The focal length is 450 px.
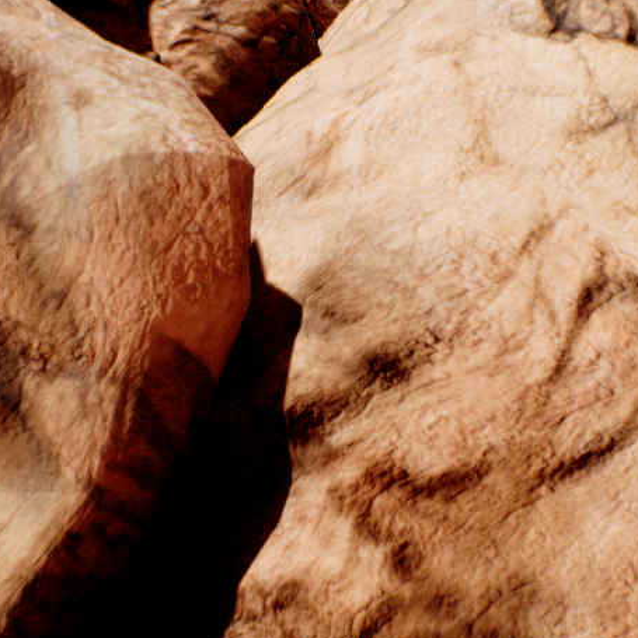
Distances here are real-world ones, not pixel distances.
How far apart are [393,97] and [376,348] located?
3.48 metres

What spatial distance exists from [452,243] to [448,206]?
1.47 ft

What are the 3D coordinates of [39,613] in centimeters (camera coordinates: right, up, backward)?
(-185, -195, -282)

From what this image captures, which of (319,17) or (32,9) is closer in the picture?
(32,9)

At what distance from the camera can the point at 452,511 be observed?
3.37 metres

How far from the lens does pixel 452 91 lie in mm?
5749

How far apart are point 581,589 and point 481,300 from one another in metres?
2.34

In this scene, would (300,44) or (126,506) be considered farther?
(300,44)

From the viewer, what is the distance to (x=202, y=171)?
349 centimetres

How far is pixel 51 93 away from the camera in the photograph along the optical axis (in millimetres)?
3589

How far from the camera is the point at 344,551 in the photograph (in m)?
3.41

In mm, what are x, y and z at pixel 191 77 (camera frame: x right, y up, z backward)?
(-2041, 3814, -7318)

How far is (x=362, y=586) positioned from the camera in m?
3.26

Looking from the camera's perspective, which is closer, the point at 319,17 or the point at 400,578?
the point at 400,578

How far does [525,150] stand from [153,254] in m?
4.50

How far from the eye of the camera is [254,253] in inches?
202

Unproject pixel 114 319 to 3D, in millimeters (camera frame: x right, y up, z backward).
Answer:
(-1488, -7, -3223)

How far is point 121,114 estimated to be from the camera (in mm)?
3496

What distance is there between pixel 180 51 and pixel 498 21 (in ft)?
15.9

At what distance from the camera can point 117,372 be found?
3.18 metres

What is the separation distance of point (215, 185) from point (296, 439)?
2.15m

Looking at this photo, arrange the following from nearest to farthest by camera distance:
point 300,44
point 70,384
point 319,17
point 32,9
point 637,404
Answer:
point 70,384
point 637,404
point 32,9
point 300,44
point 319,17

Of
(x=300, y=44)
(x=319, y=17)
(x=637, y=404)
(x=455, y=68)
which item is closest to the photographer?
(x=637, y=404)
